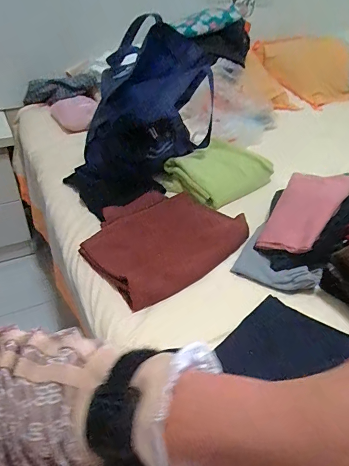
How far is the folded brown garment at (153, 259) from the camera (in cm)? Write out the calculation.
Endpoints: (129, 307), (244, 213)
Actual size ≈ 30.5 cm
Apparent size = √((244 - 129)² + (307 - 213)²) = 149 px
Focal length ≈ 370 px
Depth = focal length × actual size / apparent size = 370 × 30.5 / 149 = 75.7 cm
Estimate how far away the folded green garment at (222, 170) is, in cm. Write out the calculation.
Endpoints: (170, 158), (256, 190)
Actual size ≈ 22.7 cm
Apparent size = √((256 - 170)² + (190 - 158)²) = 92 px
Depth = focal length × actual size / apparent size = 370 × 22.7 / 92 = 91.3 cm
